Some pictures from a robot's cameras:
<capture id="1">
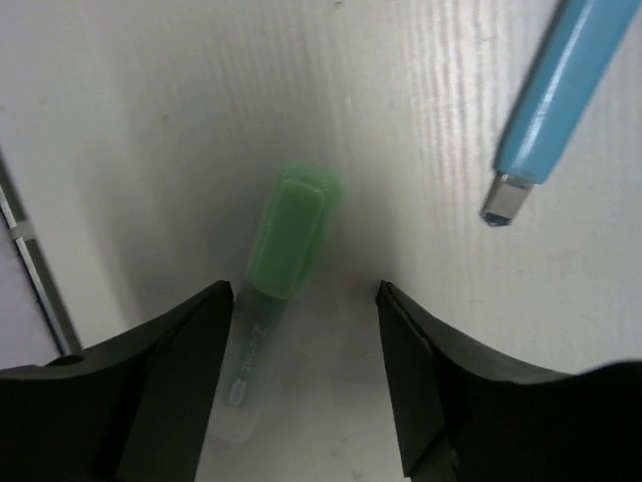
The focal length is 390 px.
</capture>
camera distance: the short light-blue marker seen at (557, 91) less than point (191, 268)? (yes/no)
yes
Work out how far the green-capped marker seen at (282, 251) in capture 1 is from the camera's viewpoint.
5.5 inches
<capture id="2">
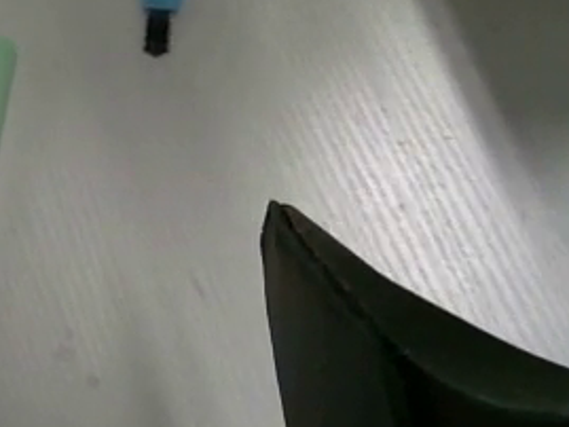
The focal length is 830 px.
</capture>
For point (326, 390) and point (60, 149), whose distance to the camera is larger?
point (60, 149)
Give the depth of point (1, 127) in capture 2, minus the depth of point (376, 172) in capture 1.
7.0 inches
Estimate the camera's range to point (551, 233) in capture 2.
12.6 inches
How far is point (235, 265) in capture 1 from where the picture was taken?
6.0 inches
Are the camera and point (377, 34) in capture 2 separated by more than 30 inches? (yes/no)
no
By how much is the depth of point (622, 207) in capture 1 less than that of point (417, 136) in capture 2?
7.4 inches
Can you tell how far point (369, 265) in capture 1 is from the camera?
5.8 inches
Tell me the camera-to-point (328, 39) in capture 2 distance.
12.8 inches
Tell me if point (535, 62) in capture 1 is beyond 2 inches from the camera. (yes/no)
yes
